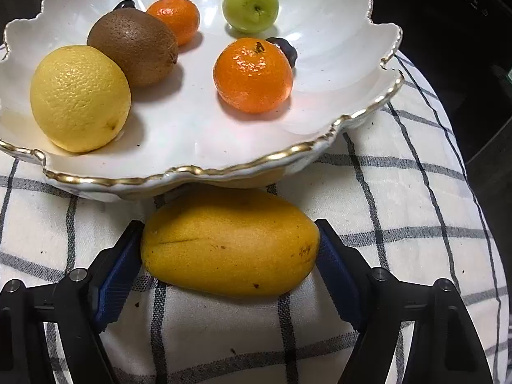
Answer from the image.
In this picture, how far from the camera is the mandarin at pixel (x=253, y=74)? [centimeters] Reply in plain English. The mandarin at pixel (x=253, y=74) lies at roughly 13.2 cm from the camera.
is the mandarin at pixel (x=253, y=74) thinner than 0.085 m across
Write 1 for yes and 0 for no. 1
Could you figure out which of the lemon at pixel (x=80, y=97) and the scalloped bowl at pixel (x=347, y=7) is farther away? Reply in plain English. Of the lemon at pixel (x=80, y=97) and the scalloped bowl at pixel (x=347, y=7), the more distant from the viewpoint is the scalloped bowl.
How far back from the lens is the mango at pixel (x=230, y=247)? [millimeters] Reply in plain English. In camera coordinates, the mango at pixel (x=230, y=247) has a depth of 87 mm.
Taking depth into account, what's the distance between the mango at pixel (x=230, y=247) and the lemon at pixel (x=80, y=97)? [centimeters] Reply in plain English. Straight-line distance, the mango at pixel (x=230, y=247) to the lemon at pixel (x=80, y=97): 8.9 cm.
